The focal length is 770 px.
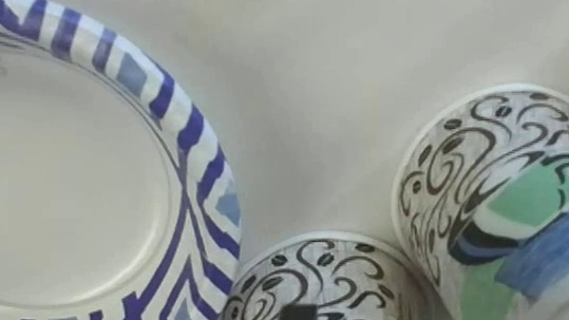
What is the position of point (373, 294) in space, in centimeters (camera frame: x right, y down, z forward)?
(3.2, 4.8, 27.3)

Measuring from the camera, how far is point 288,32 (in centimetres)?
26.8

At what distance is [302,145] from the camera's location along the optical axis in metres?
0.284

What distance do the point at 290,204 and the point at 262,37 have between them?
0.064 meters

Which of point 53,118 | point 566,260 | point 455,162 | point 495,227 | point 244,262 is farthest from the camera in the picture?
point 244,262

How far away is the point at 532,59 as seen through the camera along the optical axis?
0.273 metres

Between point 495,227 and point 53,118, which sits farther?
point 53,118

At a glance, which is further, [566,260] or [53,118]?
[53,118]

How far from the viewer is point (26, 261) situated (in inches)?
11.71

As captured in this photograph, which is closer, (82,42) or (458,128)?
(82,42)

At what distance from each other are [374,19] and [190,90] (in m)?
0.067

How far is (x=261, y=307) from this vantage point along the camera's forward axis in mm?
277

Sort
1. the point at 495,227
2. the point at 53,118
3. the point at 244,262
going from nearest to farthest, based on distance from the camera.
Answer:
1. the point at 495,227
2. the point at 53,118
3. the point at 244,262

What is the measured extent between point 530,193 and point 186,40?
0.410 ft

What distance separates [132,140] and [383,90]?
0.293 feet

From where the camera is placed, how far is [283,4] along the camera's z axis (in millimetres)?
265

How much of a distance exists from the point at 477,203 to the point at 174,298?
0.377 feet

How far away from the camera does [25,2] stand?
22.8cm

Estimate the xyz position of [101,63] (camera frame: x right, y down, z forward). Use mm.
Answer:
(-52, -27, 235)

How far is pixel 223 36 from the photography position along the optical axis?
0.882 feet

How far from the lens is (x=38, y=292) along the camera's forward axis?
0.303 metres

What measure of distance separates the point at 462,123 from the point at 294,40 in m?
0.065

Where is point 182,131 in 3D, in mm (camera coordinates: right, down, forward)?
(-30, -8, 243)
